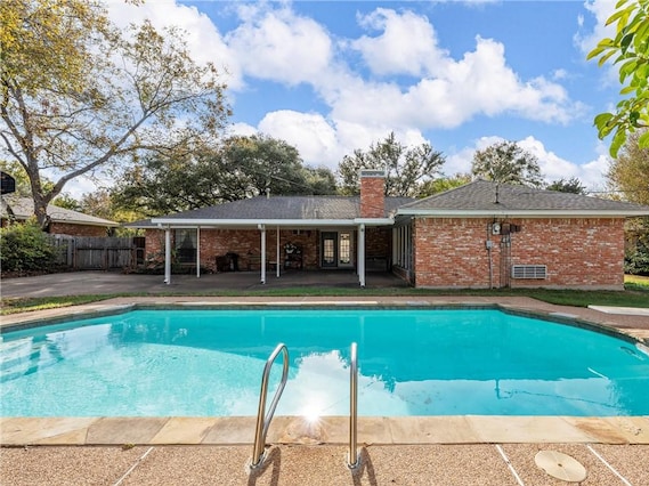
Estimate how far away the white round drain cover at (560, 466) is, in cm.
260.3
